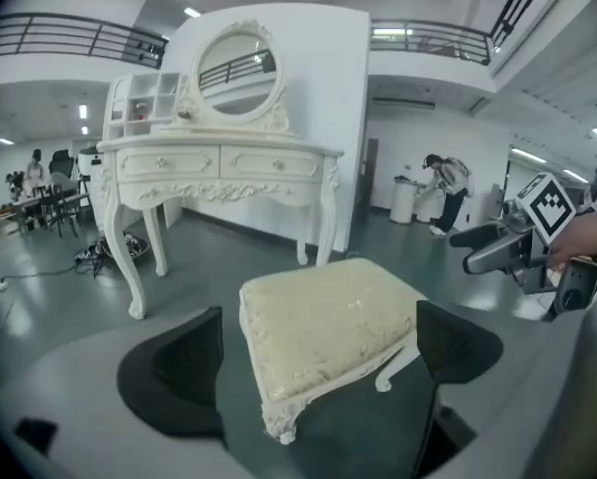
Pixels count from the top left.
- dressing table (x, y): x=224, y=162
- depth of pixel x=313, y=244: 1.38 m
